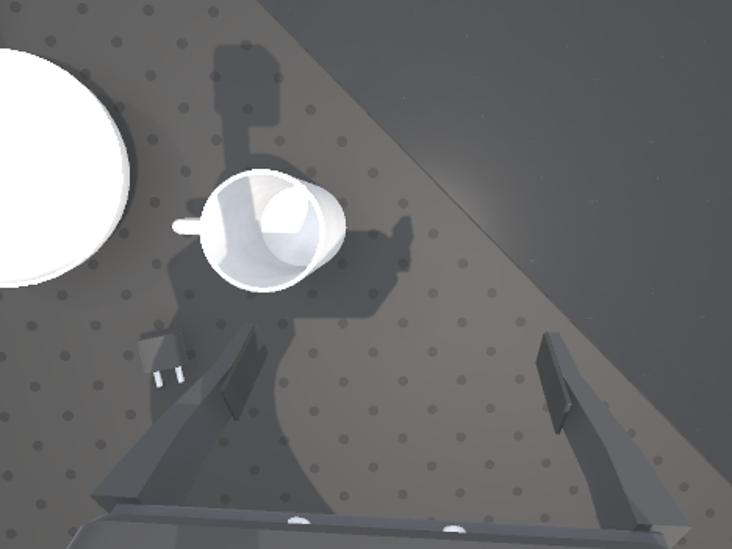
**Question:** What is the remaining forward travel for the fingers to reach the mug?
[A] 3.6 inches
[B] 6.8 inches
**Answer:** B

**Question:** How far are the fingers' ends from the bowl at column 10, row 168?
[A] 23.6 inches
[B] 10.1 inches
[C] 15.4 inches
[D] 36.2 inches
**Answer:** C

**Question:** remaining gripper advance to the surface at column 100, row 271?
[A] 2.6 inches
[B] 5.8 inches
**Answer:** B

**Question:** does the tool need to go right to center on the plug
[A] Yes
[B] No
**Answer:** B

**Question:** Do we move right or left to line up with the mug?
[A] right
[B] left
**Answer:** B

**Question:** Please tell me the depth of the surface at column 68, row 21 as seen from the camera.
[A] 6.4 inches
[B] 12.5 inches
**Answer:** B

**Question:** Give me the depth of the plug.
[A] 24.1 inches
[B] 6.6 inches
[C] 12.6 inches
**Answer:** C

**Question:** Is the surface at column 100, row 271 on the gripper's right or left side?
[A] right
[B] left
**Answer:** B

